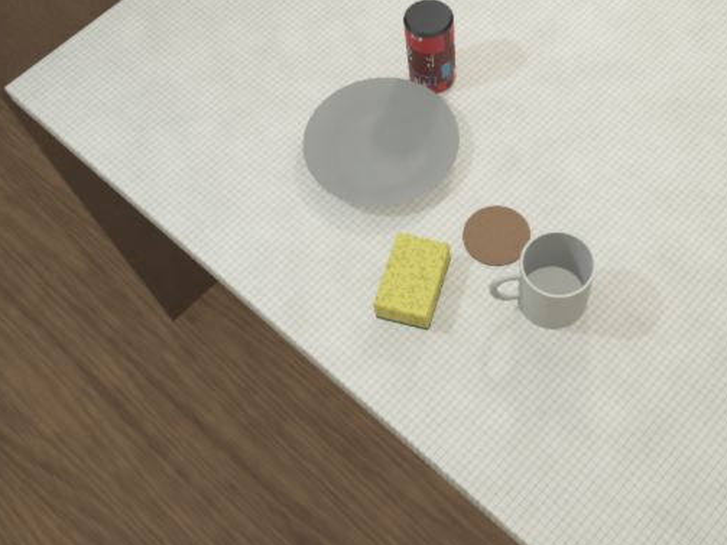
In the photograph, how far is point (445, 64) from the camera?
47.38 inches

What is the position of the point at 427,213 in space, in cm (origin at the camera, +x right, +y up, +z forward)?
(8.4, 7.8, 116.9)

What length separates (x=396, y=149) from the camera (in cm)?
121.5

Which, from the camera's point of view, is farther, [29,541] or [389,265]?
[29,541]

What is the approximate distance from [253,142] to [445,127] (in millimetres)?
266

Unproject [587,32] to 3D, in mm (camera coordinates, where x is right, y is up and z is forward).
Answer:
(325, 349, 1276)

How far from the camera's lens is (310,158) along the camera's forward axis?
3.941ft

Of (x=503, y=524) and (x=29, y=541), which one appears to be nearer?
(x=503, y=524)

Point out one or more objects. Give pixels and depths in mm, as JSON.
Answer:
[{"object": "sponge", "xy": [412, 281], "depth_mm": 1082}, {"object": "plate", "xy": [380, 142], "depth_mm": 1223}, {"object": "coaster", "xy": [496, 236], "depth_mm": 1136}, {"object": "mug", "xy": [552, 273], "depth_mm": 1103}]

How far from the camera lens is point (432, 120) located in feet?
4.004

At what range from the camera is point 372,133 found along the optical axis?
1.231m

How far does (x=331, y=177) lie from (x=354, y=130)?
0.086 metres

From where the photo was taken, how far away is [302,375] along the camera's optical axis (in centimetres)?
195.7

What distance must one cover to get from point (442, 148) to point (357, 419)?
857 millimetres

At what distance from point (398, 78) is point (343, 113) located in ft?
0.297

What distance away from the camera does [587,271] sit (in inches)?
41.28

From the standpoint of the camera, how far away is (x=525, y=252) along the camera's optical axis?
1028 millimetres
